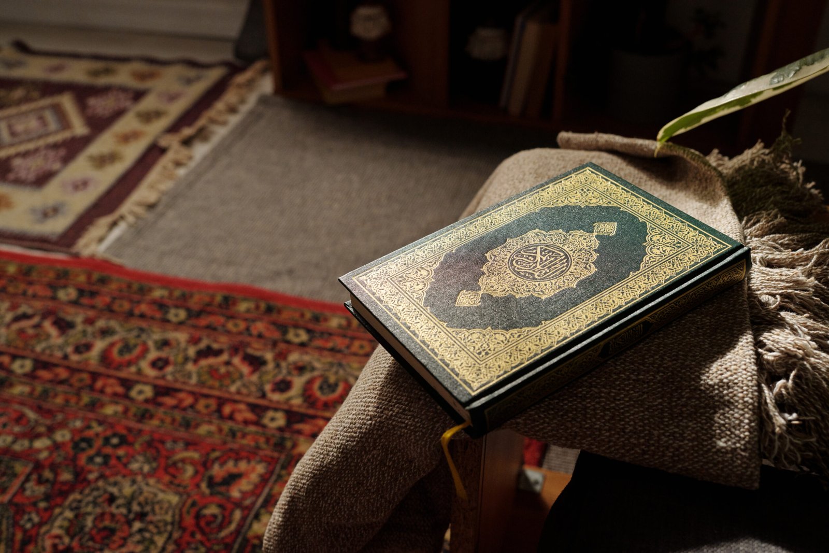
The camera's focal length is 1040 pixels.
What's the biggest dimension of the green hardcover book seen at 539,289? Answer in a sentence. The longest side of the green hardcover book seen at 539,289 is approximately 8.9 in.
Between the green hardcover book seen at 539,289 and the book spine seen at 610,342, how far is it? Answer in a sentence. As the crow flies, the book spine seen at 610,342 to the green hardcover book seen at 539,289 is 2.1 in.
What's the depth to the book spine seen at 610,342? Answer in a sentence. The z-distance from the camera to the book spine seen at 610,342 is 23.8 in.
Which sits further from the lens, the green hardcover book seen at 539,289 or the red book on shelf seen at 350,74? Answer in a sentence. Of the red book on shelf seen at 350,74 and the green hardcover book seen at 539,289, the one sitting further away is the red book on shelf.
